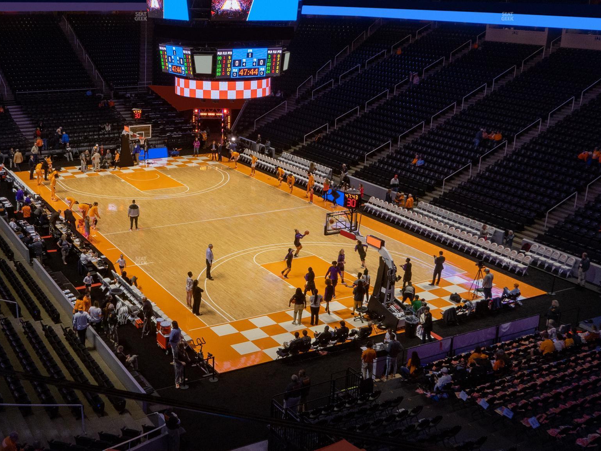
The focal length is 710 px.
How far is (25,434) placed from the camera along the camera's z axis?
11.5 m

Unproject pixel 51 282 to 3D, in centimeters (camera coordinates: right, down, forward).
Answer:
(-703, 161, 1963)

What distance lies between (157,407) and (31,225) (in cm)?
1212

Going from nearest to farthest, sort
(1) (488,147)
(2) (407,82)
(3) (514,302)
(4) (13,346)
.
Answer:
(4) (13,346) → (3) (514,302) → (1) (488,147) → (2) (407,82)

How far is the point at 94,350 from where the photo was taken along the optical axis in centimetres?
1684

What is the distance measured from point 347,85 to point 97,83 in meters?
15.9

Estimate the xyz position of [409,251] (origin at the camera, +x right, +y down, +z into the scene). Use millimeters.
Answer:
(3908, 937, 26259)

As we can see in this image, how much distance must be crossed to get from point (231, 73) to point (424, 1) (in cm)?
1980

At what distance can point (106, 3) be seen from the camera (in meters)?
43.5

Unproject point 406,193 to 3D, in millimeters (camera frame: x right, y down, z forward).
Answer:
(4607, -1385, 31628)

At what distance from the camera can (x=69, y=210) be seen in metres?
24.6

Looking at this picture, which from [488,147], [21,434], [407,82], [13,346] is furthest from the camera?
[407,82]

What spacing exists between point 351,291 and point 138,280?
21.5 ft

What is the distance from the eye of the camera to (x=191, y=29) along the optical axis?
75.4ft

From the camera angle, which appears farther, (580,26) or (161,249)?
(580,26)

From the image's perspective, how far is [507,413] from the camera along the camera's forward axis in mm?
13682

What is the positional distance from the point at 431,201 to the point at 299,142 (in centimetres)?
1111

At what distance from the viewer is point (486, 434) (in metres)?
13.5

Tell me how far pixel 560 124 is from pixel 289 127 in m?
15.3

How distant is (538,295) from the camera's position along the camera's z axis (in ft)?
74.1

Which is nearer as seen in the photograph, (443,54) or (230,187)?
(230,187)

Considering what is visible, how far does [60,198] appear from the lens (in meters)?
29.9

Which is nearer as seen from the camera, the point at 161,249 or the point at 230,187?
the point at 161,249
